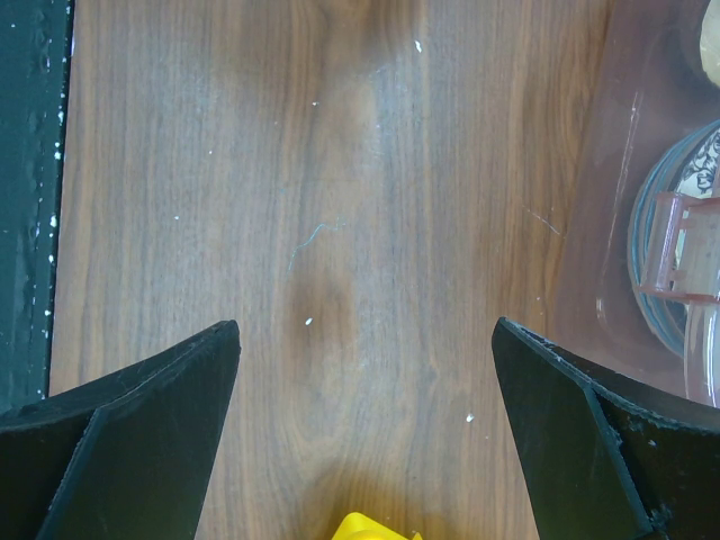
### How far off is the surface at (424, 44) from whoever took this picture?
0.321 metres

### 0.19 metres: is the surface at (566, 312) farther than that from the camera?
yes

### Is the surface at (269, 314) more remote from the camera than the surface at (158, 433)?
yes

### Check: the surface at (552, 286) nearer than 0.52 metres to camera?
yes

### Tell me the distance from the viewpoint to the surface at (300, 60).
0.304 metres

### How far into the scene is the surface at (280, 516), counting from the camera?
0.304 metres

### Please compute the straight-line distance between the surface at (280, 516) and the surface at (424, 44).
0.351 metres

